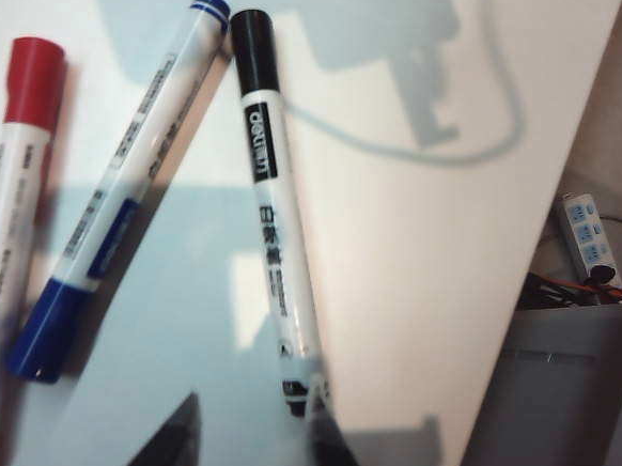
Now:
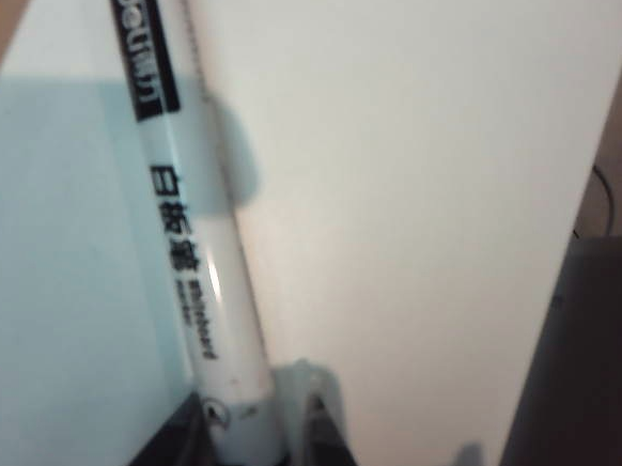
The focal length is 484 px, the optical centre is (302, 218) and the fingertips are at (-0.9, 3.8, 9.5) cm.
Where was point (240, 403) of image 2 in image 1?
[299, 343]
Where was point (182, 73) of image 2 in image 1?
[280, 157]
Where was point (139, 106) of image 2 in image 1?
[256, 174]
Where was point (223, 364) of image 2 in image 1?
[291, 319]
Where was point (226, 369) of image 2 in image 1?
[292, 322]
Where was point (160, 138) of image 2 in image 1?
[266, 191]
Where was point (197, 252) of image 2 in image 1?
[281, 255]
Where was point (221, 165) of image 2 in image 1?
[297, 208]
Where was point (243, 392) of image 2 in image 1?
[301, 337]
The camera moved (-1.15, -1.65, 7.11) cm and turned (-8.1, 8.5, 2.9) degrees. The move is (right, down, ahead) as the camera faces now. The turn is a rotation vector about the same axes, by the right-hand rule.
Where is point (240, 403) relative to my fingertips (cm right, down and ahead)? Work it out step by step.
Match in image 1: (299, 343)
Lens distortion: small
With the camera's turn undone = (299, 343) rotated by (8.1, -8.5, -2.9) degrees = (232, 275)
Disparity in y = 275 - 403 = -128 px
Pixels from centre = 275 - 218 = 57 px
Depth = (focal length · move down - pixels from centre · move ahead) / disparity = (484 · (-1.65) - 57 · 7.11) / (-128) = (-798.6 - 405.27) / (-128) = -1203.87 / (-128) = 9.4 cm
Right of the camera = (x - centre x) · depth / focal length = (240 - 302) · 9.4 / 484 = -1.2 cm
Down from the camera = (y - centre y) · depth / focal length = (403 - 218) · 9.4 / 484 = 3.6 cm
Offset = (right, down, depth) - fingertips = (-1.2, 3.6, 9.4) - (-0.9, 3.8, 9.5) = (-0.3, -0.2, -0.1) cm
Between the fingers? yes
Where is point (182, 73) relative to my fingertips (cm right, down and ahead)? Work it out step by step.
Match in image 1: (280, 157)
Lens distortion: small
With the camera's turn undone = (280, 157) rotated by (8.1, -8.5, -2.9) degrees = (200, 87)
Disparity in x = 200 - 182 = 18 px
Pixels from centre = 200 - 302 = -102 px
Depth = (focal length · move right - pixels from centre · move ahead) / disparity = (484 · (-1.15) - (-102) · 7.11) / 18 = (-556.6 - (-725.22)) / 18 = 168.62 / 18 = 9.4 cm
Right of the camera = (x - centre x) · depth / focal length = (182 - 302) · 9.4 / 484 = -2.3 cm
Down from the camera = (y - centre y) · depth / focal length = (73 - 218) · 9.4 / 484 = -2.8 cm
Offset = (right, down, depth) - fingertips = (-2.3, -2.8, 9.4) - (-0.9, 3.8, 9.5) = (-1.4, -6.6, -0.1) cm
Between the fingers? no
